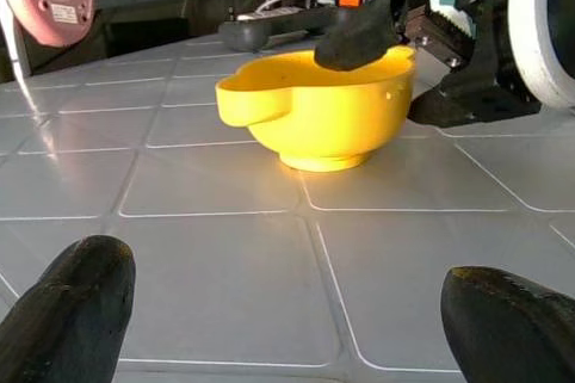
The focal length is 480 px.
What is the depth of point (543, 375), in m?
0.069
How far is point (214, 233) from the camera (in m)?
0.241
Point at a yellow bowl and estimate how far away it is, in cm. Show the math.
Location: (322, 118)
Edge pixels: (221, 115), (408, 106)
Apparent span = √((408 − 221)² + (115 − 106)²) = 187 px
Real span ≈ 10.6 cm
Distance = focal length × real span / apparent span = 480 × 10.6 / 187 = 27.2 cm
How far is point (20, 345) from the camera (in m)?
0.064
